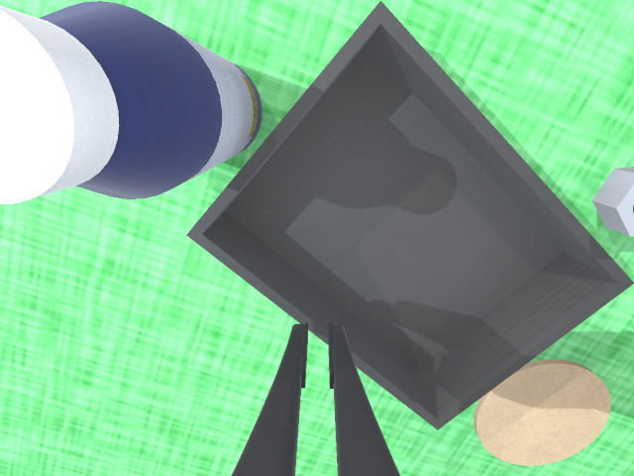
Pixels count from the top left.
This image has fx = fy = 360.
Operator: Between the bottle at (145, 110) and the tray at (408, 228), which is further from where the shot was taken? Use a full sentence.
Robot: Of the tray at (408, 228) and the bottle at (145, 110), the camera is farther from the tray.
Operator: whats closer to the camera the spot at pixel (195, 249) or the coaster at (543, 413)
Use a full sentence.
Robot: Of the spot at pixel (195, 249) and the coaster at (543, 413), nearest the camera position is the spot at pixel (195, 249).
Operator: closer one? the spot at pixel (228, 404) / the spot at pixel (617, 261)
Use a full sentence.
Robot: Weighing the spot at pixel (228, 404) against the spot at pixel (617, 261) for camera distance, the nearer is the spot at pixel (617, 261).
